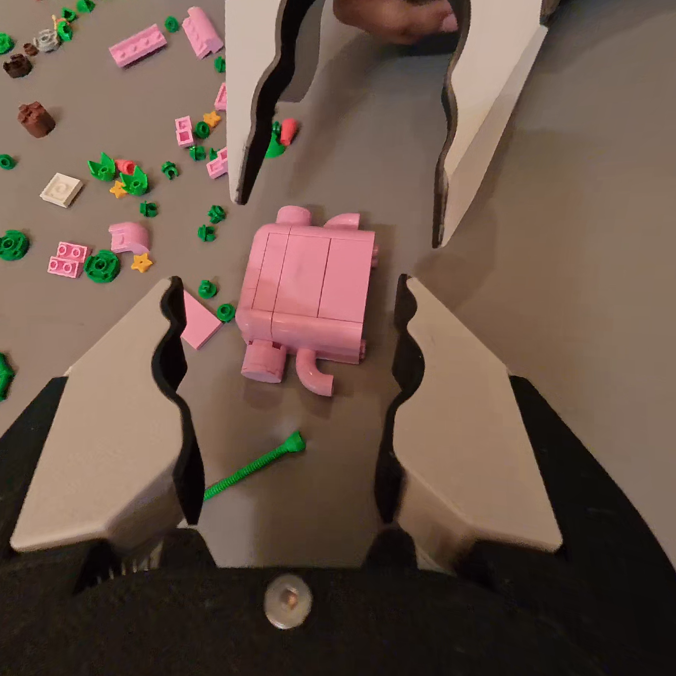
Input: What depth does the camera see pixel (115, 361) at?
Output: The z-distance from the camera to pixel (115, 361) is 9.0 cm.
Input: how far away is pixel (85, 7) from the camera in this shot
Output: The picture puts pixel (85, 7) at a depth of 24.3 cm.
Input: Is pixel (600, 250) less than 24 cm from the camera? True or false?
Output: True.
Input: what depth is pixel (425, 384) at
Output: Pixel (425, 384) lies at roughly 9.2 cm from the camera.
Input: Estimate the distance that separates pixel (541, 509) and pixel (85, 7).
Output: The distance from pixel (541, 509) to pixel (85, 7) is 36.0 cm.
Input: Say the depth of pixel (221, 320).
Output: The z-distance from the camera to pixel (221, 320) is 17.0 cm.
